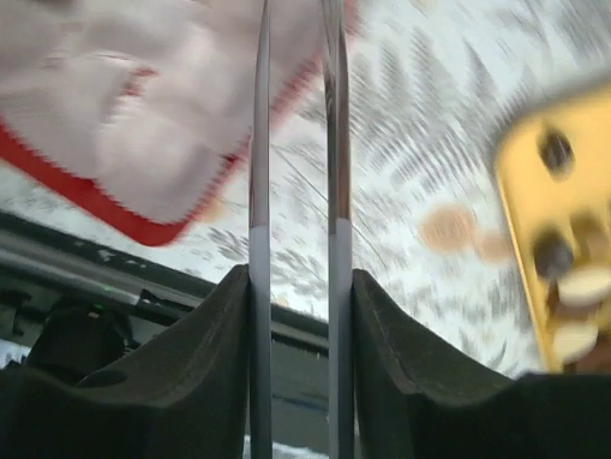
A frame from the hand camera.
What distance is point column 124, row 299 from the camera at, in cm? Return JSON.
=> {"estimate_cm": 40.2}
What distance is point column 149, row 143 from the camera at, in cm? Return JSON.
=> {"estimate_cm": 31.9}
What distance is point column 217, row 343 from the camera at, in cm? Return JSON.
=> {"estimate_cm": 9.1}
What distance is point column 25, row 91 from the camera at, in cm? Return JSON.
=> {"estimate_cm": 29.3}
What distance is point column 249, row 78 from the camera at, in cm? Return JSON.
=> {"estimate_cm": 30.2}
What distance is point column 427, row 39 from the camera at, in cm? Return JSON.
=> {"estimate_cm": 29.8}
